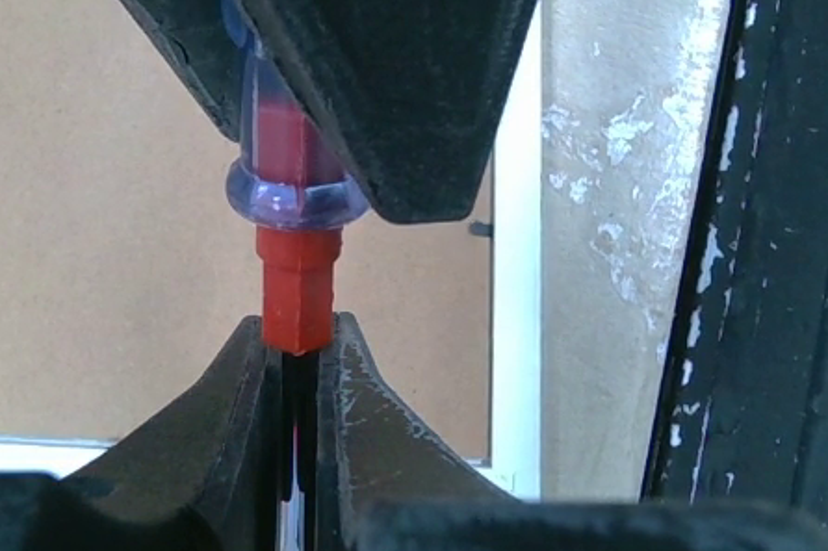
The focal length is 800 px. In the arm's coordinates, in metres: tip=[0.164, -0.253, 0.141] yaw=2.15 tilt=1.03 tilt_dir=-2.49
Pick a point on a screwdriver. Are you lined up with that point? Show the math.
Screwdriver: pixel (292, 190)
Spot straight below the gripper: (304, 331)
Offset right in the picture ≈ 0.005 m
Offset up in the picture ≈ 0.017 m
Picture right, in the arm's axes = (cos(yaw), sin(yaw)) = (cos(2.15), sin(2.15)) = (-0.547, 0.837)
Picture up, in the arm's axes = (-sin(yaw), cos(yaw)) = (-0.837, -0.547)
Move = offset right × picture right + offset up × picture up = 0.005 × (-0.547, 0.837) + 0.017 × (-0.837, -0.547) = (-0.017, -0.005) m
Target = tip + move = (0.164, -0.253) + (-0.017, -0.005) = (0.147, -0.258) m
Distance to move = √((-0.017)² + (-0.005)²) = 0.018 m
Lined up (within 0.02 m)? 0.018 < 0.02, so yes
